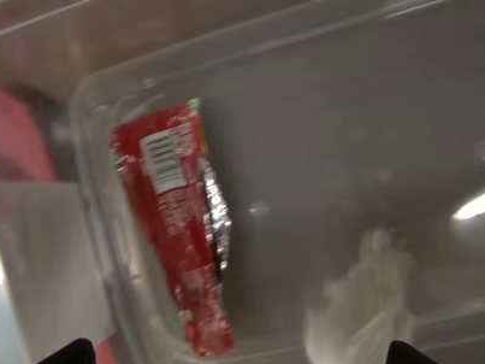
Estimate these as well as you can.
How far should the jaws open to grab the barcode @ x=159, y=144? 0.7 inches
